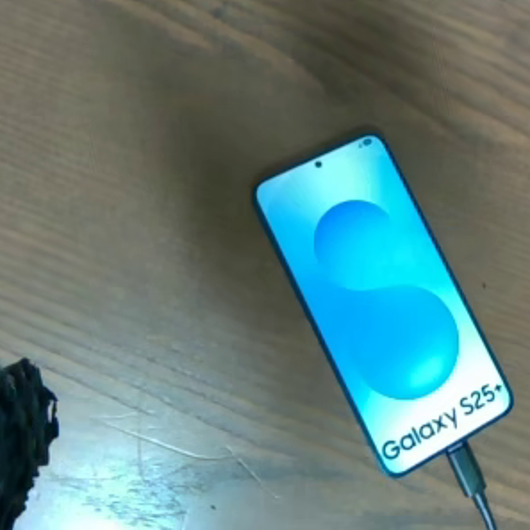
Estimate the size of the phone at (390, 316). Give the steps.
True size ≈ 15.6 cm
Opposite edges: (311, 158), (454, 444)
Apparent size = √((454 − 311)² + (444 − 158)²) = 320 px
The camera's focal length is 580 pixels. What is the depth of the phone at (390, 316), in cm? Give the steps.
Distance = focal length × true size / apparent size = 580 × 15.6 / 320 = 28.3 cm
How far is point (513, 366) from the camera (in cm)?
29.9
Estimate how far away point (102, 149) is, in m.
0.286
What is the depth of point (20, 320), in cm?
26.5
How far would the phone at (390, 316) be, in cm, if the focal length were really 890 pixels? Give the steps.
Distance = focal length × true size / apparent size = 890 × 15.6 / 320 = 43.4 cm
